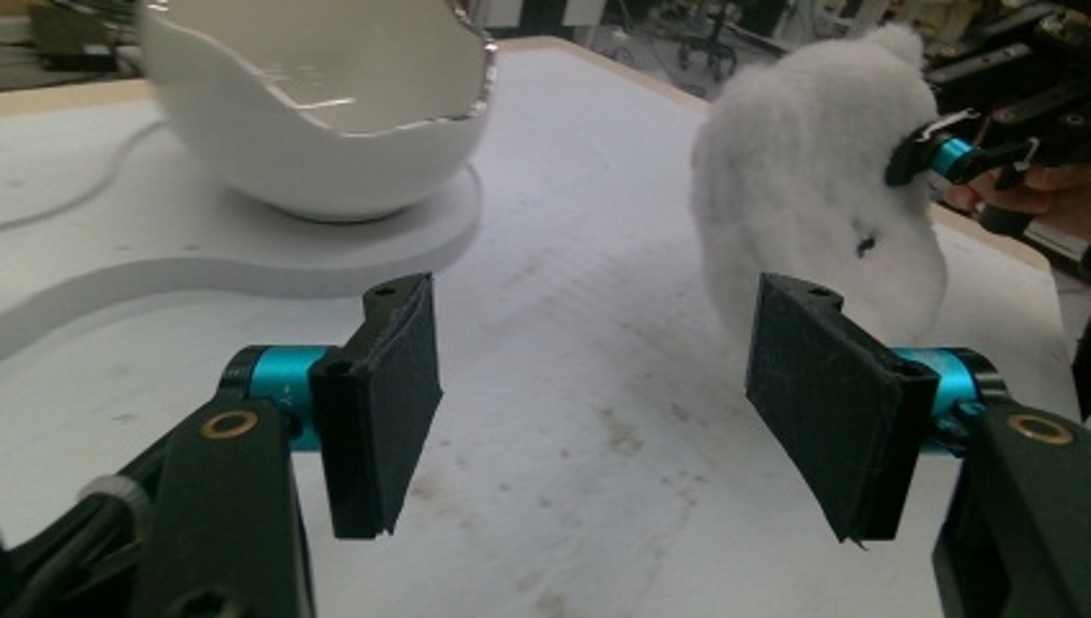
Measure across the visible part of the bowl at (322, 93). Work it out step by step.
Real size ≈ 12.2 cm
Opposite edges: (163, 110), (487, 110)
Size in pixels = 487 - 163 = 324 px
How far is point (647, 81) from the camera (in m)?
0.591
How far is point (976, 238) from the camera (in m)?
0.464
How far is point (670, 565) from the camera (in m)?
0.175
